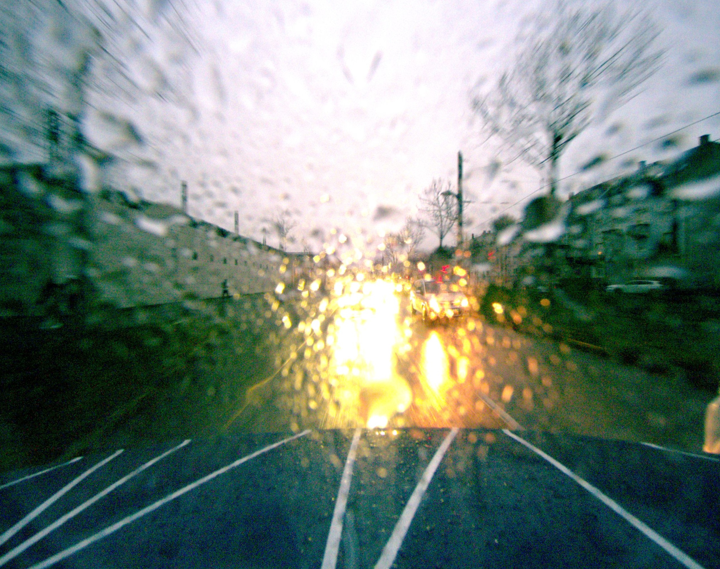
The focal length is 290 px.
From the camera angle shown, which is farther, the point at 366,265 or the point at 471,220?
the point at 471,220

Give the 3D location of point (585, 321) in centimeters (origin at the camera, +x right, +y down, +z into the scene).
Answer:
(754, 125, 960)

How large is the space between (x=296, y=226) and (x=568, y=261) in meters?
52.5

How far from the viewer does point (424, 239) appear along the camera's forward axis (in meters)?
32.9

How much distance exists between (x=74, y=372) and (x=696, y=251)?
51771 millimetres

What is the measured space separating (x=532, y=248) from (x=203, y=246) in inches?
2748

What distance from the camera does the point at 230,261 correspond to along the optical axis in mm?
26991

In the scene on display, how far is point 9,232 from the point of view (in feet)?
37.7

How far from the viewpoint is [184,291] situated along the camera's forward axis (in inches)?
790

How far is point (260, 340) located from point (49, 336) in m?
6.42

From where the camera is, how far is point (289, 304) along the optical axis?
20584 millimetres

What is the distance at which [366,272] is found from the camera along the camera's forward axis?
13877mm

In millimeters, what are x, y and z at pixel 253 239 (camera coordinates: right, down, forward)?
(-12745, -5322, 34207)

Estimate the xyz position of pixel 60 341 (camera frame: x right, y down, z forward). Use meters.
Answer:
(-8.20, 1.57, 7.79)

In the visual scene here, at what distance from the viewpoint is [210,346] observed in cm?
715

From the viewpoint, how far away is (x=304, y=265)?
5941 cm

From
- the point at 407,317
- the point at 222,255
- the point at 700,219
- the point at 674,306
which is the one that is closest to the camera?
the point at 407,317

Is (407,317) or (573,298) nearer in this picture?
(407,317)

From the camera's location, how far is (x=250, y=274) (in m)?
31.9

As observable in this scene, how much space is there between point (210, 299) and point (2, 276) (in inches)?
473

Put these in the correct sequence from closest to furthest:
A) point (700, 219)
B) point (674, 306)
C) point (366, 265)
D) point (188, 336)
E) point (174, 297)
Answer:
1. point (188, 336)
2. point (366, 265)
3. point (674, 306)
4. point (174, 297)
5. point (700, 219)

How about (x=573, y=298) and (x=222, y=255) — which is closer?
(x=573, y=298)

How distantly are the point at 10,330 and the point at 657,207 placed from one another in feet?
188
